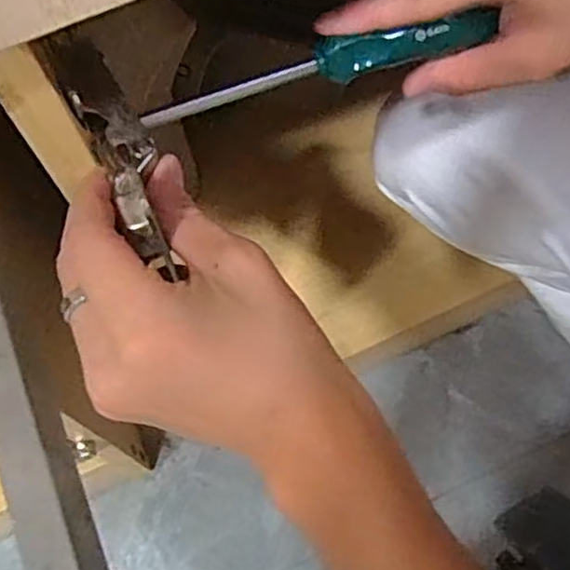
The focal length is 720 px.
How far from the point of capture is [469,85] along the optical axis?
32.8 centimetres

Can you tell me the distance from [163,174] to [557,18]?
0.583ft

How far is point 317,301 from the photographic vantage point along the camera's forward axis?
67.0cm

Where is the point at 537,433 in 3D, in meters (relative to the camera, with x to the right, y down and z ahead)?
(0.253, 0.149, 0.709)

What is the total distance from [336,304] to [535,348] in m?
0.229

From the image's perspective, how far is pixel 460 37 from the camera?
0.312 m

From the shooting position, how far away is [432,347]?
751 millimetres

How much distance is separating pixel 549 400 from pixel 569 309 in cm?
13.9

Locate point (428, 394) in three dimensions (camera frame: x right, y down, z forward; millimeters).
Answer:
(148, 113, 734)

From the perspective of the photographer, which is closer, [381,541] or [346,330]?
[381,541]

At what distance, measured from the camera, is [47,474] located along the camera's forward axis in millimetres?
293

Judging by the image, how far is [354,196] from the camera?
70.4 centimetres

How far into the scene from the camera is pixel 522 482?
689mm

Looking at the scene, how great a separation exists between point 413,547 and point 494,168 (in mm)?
259

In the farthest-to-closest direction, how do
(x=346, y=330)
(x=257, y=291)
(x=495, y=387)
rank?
(x=495, y=387)
(x=346, y=330)
(x=257, y=291)

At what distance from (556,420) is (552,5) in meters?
0.516

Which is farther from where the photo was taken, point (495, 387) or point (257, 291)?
point (495, 387)

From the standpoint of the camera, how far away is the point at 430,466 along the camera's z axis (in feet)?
2.297

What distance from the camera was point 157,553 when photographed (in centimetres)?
68.9

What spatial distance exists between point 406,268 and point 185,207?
419mm

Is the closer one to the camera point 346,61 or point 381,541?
point 381,541

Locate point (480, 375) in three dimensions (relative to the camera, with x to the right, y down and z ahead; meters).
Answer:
(0.202, 0.094, 0.737)

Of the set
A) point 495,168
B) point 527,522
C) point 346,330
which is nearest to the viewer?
point 527,522
